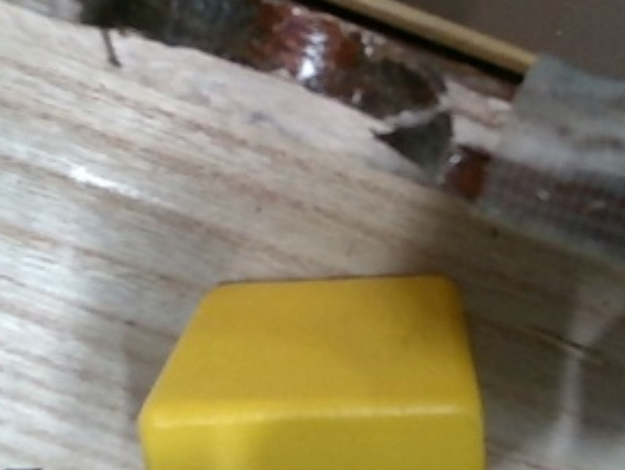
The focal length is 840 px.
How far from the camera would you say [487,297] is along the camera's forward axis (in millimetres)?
162

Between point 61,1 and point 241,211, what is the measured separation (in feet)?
0.260

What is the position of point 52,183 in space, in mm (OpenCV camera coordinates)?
(-49, -10, 162)

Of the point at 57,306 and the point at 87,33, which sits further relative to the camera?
the point at 57,306

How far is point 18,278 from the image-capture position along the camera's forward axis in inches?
6.69

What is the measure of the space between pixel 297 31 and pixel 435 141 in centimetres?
2.1

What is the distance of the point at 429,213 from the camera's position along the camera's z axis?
0.517ft

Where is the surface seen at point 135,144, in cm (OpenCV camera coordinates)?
(-3.3, -1.7, 15.8)

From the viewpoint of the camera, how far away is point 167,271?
0.546 feet

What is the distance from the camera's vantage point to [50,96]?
0.513 feet

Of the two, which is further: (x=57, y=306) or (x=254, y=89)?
(x=57, y=306)

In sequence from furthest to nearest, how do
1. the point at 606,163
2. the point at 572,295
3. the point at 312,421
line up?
the point at 572,295, the point at 312,421, the point at 606,163

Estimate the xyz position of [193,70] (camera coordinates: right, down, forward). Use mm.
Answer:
(-14, -19, 99)

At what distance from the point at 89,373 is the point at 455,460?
87mm

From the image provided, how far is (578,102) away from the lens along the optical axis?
3.54 inches

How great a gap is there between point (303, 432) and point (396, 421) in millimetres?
13

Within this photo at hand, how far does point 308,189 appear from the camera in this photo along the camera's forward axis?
0.158 m

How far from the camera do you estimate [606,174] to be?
84 millimetres

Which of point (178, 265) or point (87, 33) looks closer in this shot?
point (87, 33)

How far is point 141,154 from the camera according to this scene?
0.159 metres

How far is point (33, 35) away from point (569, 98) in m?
0.103

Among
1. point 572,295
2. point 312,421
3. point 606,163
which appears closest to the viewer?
point 606,163

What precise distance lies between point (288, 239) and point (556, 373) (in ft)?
0.196
